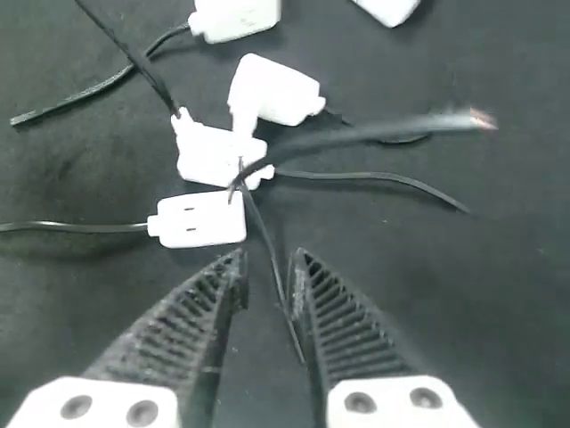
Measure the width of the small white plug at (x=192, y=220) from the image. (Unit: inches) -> 1.2 inches
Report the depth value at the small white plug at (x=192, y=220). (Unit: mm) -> 229 millimeters
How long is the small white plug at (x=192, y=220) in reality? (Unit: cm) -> 5.5 centimeters
